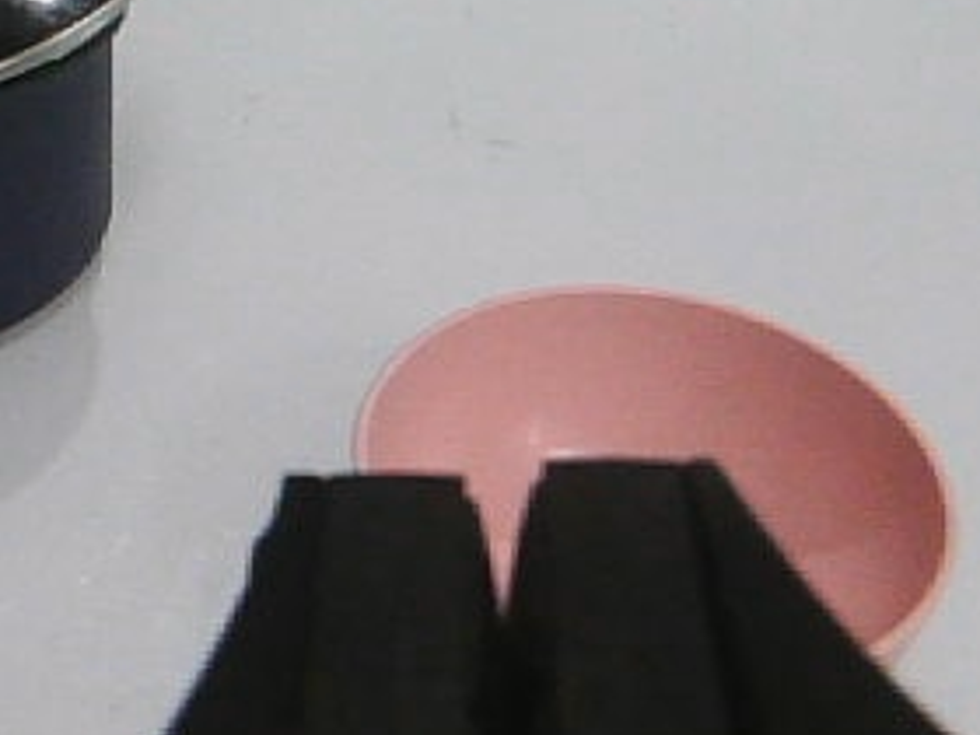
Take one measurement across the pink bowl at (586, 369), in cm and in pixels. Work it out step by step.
True size ≈ 13.4 cm
Opposite edges: (370, 396), (951, 509)
Apparent size = sqrt((951 - 370)^2 + (509 - 396)^2) = 592 px
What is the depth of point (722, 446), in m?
0.448
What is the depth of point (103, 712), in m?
0.386
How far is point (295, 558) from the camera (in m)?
0.100
